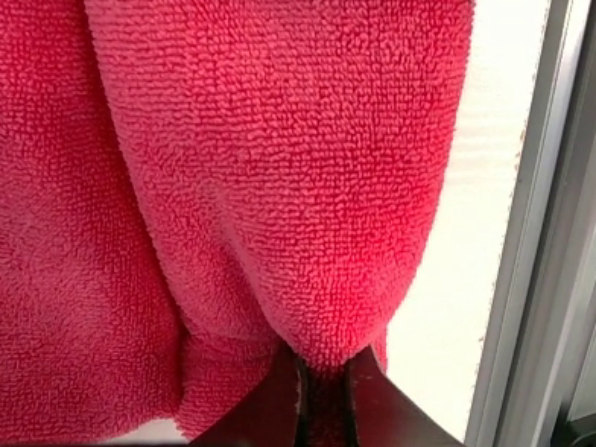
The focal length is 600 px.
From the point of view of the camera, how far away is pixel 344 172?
108 mm

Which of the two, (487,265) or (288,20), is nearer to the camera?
(288,20)

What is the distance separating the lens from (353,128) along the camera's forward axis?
0.348ft

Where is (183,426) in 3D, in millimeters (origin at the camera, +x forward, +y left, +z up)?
(154, 29, -52)

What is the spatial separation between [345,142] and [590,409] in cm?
23.2

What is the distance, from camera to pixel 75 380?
0.496ft

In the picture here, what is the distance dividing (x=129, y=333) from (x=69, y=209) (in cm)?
3.4

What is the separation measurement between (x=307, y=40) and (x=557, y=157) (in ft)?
0.520

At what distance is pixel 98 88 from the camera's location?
0.131 meters

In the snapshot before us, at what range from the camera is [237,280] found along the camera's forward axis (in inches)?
5.13

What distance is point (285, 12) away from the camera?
103mm

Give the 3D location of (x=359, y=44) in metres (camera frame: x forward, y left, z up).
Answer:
(0.103, -0.011, 0.030)

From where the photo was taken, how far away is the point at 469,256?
0.202 meters

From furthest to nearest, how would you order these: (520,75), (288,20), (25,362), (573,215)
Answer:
1. (573,215)
2. (520,75)
3. (25,362)
4. (288,20)

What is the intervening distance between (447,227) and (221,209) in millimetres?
98

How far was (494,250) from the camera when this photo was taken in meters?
0.205

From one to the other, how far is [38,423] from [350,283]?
0.092 meters

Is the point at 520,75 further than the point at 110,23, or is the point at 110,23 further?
the point at 520,75

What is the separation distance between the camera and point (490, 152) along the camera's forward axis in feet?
0.619

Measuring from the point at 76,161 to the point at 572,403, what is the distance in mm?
235

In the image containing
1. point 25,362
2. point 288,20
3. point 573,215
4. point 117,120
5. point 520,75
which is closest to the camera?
point 288,20

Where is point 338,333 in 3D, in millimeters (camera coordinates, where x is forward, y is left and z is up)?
(116, -8, -21)

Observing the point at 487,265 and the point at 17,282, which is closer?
the point at 17,282
